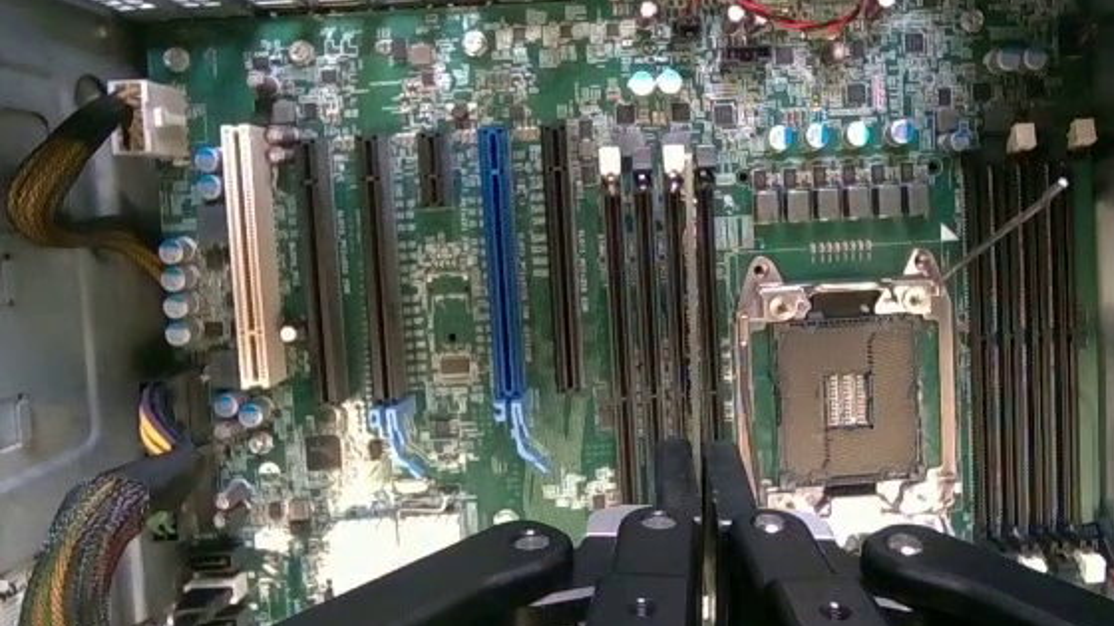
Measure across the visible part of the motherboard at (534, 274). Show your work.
True span ~ 32.0 cm
Endpoints: (166, 310), (1091, 220)
Span in the image = sqrt((1091 - 166)**2 + (310 - 220)**2) = 929 px
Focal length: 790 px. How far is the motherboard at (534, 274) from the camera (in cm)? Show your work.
Depth = focal length * true span / span in the image = 790 * 32.0 / 929 = 27.2 cm
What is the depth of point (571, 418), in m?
0.274
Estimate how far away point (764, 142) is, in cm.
27.1
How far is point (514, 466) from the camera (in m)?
0.275
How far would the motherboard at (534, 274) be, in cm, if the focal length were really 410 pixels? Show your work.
Depth = focal length * true span / span in the image = 410 * 32.0 / 929 = 14.1 cm
